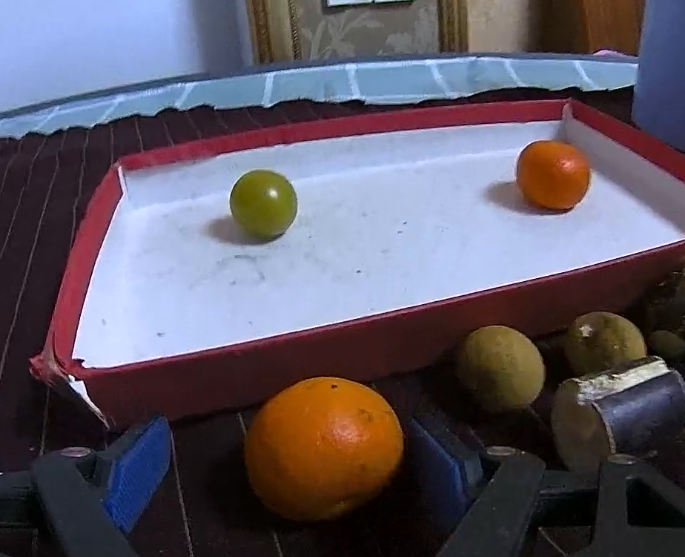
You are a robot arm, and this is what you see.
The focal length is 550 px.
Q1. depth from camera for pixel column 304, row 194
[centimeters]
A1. Depth: 31.5 cm.

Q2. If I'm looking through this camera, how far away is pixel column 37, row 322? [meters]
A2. Pixel column 37, row 322 sits about 0.229 m away.

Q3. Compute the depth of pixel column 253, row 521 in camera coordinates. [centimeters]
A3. Depth: 14.3 cm.

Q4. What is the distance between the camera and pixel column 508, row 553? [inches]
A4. Looks like 2.7 in.

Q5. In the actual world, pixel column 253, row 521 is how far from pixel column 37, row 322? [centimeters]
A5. Around 15.2 cm, point to point.

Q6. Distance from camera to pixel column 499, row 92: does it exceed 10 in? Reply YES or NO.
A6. YES.

